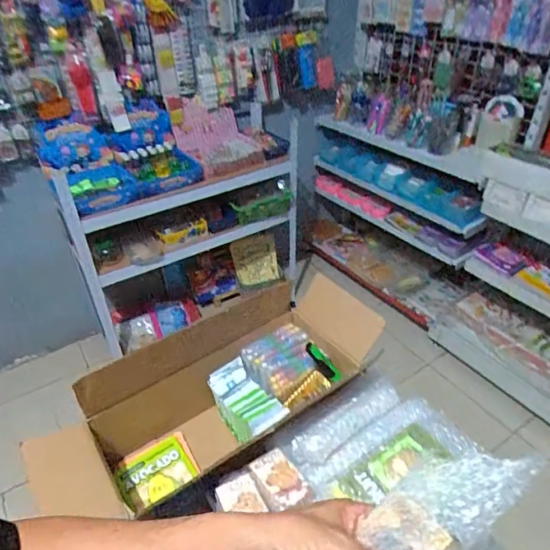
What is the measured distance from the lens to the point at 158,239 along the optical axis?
64.21 inches

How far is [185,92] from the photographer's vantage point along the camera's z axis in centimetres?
169.5

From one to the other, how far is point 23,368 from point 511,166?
77.87 inches

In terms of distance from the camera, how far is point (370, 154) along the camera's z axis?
1996 mm

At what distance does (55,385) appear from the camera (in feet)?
5.908

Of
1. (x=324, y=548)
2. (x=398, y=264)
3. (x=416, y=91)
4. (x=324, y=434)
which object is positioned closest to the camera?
(x=324, y=548)

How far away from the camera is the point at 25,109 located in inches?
52.11

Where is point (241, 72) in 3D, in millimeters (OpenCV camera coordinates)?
(-134, -809, 1760)

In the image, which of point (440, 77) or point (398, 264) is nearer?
point (440, 77)

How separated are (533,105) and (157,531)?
67.09 inches

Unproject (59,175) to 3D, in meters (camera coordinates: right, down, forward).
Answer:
(-0.728, -0.335, 1.488)

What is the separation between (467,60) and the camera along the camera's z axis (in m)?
1.724

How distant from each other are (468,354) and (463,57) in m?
1.173

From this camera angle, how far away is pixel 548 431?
156.9 centimetres

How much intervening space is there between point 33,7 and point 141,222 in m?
0.676

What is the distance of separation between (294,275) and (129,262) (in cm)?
97.9

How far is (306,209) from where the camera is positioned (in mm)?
2403

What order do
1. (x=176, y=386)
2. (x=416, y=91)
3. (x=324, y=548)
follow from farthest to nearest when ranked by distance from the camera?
(x=416, y=91), (x=176, y=386), (x=324, y=548)

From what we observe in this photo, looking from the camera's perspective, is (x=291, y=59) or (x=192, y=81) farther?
(x=291, y=59)

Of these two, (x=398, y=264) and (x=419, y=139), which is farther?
(x=398, y=264)

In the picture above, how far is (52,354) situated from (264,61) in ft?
4.992

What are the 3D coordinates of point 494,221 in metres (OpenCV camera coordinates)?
(0.797, -0.195, 1.600)

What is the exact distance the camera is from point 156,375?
2.403 feet
